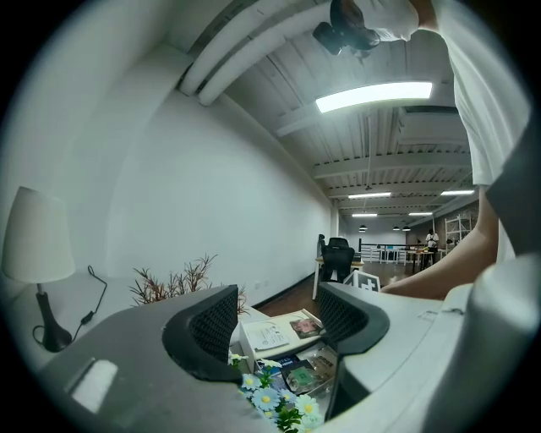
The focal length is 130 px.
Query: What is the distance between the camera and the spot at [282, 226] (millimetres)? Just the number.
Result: 2023
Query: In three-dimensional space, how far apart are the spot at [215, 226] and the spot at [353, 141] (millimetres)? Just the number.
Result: 2659
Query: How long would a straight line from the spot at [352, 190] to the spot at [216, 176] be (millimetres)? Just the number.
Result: 3902
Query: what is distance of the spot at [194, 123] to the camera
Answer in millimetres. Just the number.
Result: 951
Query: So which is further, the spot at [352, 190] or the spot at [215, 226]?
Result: spot at [352, 190]
